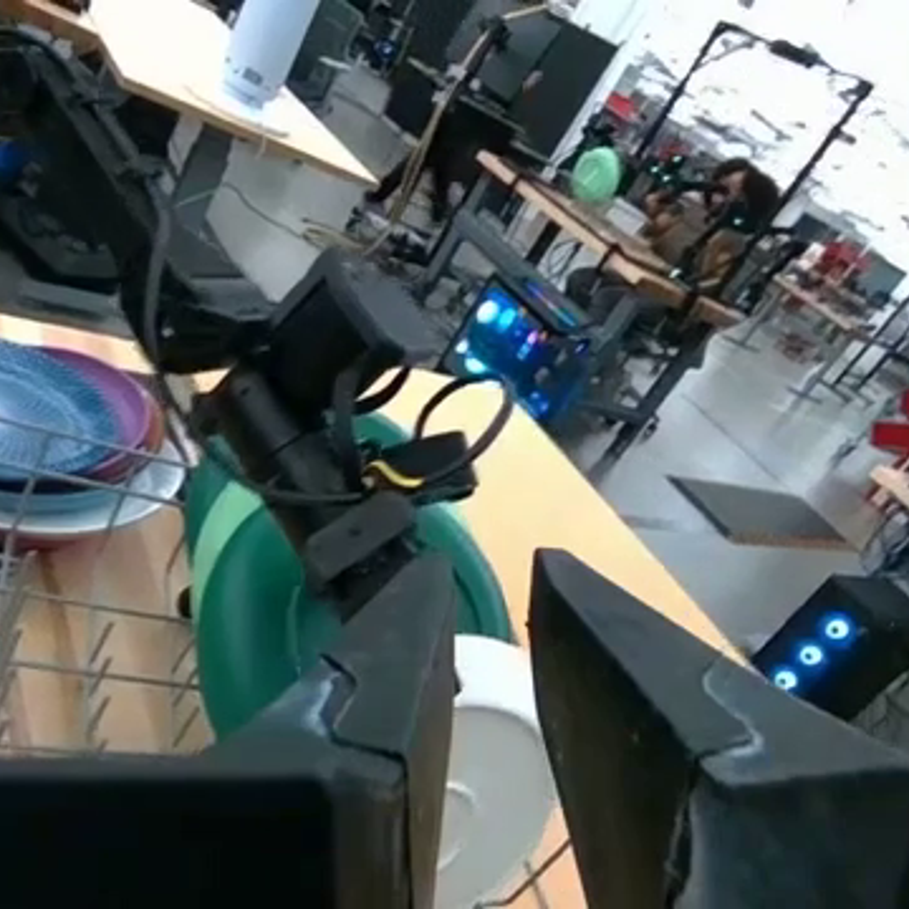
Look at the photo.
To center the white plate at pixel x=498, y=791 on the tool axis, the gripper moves 3.4 cm to the right and 29.4 cm down.
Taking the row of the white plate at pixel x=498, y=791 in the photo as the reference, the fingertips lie above it.
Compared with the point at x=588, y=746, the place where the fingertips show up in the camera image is higher.
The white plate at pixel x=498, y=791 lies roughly 40.9 cm from the fingertips.
